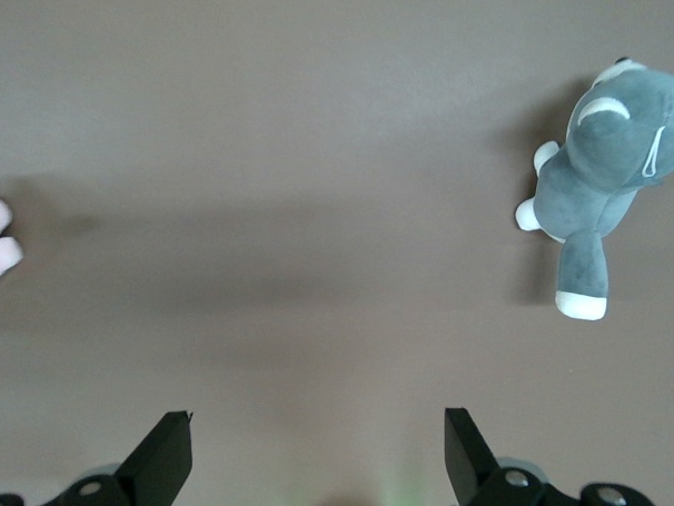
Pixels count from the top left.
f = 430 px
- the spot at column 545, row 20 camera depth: 49.7 centimeters.
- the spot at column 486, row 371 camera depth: 61.1 centimeters.
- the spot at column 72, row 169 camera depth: 56.3 centimeters.
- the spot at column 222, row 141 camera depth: 54.7 centimeters.
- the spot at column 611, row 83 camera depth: 40.0 centimeters.
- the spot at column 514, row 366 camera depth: 60.7 centimeters.
